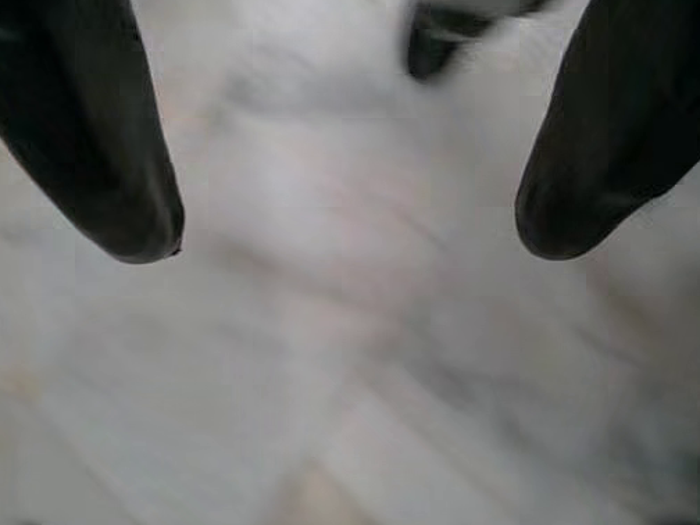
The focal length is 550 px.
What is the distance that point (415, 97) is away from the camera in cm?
60.3

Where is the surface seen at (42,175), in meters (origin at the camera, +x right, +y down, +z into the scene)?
(-0.044, -0.012, 0.080)

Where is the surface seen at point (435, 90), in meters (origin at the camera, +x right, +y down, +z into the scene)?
(0.090, -0.182, 0.600)

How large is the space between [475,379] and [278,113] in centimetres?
36.6

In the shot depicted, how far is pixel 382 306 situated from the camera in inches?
24.13

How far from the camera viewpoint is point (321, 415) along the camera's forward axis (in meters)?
0.625

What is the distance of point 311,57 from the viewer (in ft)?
1.992

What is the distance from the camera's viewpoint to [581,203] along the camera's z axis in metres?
0.083

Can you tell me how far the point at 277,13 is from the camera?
1.977 ft

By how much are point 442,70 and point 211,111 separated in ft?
0.825

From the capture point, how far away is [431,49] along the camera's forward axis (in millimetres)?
547

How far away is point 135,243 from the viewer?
3.63 inches

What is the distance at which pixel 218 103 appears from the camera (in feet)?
2.010

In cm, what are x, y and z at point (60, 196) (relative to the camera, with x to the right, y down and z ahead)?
(-4.2, -1.0, 8.0)
